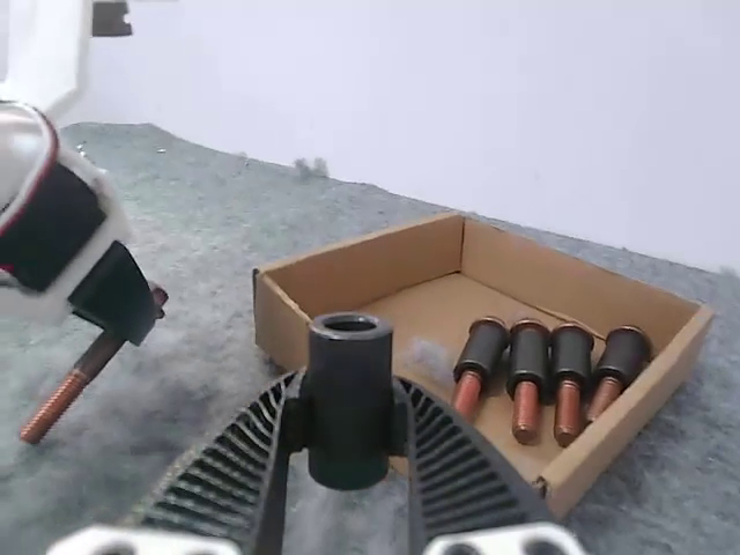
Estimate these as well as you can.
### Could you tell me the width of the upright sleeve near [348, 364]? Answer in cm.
1.8

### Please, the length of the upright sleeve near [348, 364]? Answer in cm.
3.8

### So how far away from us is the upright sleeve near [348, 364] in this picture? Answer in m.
0.108

